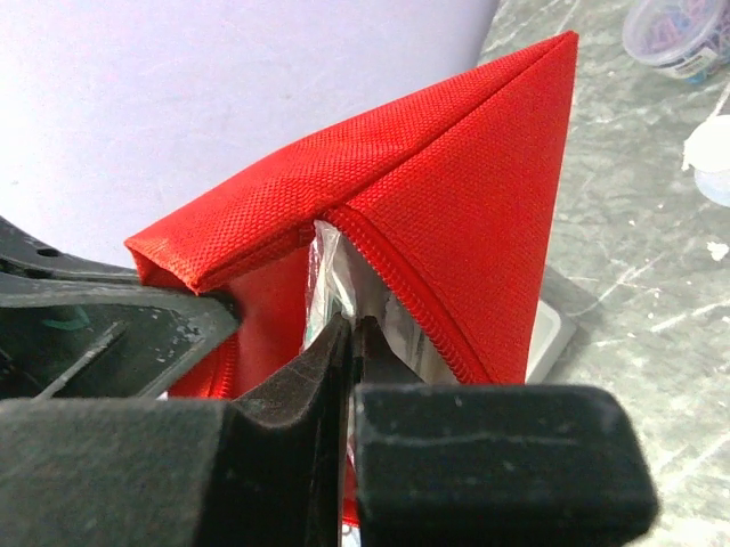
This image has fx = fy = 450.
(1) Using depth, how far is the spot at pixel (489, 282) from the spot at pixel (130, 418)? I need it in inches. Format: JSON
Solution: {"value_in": 4}
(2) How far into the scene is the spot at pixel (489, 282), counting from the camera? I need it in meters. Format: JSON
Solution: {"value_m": 0.13}
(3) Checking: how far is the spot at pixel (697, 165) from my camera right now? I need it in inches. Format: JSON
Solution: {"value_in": 9}
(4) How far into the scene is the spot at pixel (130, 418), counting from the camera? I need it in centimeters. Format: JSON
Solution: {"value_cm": 3}
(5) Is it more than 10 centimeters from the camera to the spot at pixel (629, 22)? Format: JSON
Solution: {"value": true}
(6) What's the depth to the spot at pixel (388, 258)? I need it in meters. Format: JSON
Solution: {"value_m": 0.11}
